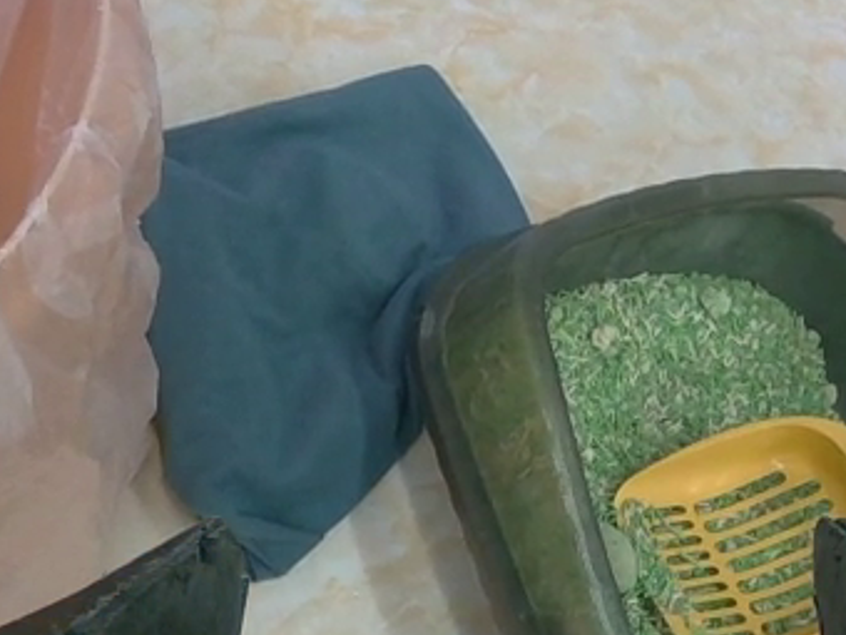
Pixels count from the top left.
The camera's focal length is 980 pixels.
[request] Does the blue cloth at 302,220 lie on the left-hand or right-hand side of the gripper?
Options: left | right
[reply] left
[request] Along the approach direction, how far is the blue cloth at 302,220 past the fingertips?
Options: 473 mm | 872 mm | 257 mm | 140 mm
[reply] 257 mm
